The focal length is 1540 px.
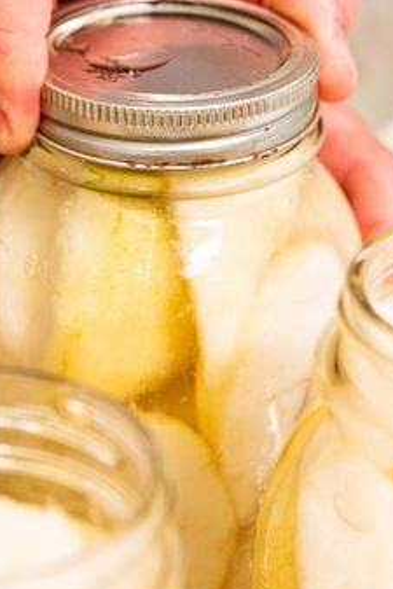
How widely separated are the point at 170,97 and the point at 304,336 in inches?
3.4

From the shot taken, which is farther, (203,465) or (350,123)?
(350,123)

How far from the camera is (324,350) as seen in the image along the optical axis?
40 cm

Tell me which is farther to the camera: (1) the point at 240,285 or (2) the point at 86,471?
(1) the point at 240,285

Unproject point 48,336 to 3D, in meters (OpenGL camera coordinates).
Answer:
(-0.04, -0.01, -0.47)

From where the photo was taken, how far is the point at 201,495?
18.1 inches

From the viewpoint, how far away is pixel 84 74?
0.48m

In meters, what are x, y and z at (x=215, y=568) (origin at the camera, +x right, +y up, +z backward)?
(0.01, -0.08, -0.47)

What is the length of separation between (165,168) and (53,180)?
1.9 inches

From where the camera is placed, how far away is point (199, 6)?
1.76 ft

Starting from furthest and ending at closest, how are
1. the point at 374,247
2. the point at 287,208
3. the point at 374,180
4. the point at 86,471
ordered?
the point at 374,180
the point at 287,208
the point at 374,247
the point at 86,471

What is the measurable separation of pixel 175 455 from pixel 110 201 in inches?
3.0

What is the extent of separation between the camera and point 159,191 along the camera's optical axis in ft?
1.48

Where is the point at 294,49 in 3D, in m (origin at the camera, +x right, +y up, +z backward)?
(0.03, 0.08, -0.49)

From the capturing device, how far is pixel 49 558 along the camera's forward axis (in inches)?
12.0

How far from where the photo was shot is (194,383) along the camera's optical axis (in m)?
0.45

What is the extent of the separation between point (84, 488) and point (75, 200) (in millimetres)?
153

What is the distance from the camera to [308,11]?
0.56 m

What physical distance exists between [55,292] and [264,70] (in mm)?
96

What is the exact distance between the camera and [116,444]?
0.33 m

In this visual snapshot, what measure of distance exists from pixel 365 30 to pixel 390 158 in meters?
0.23

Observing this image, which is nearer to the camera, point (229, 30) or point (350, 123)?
point (229, 30)

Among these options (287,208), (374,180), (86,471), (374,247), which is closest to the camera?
(86,471)
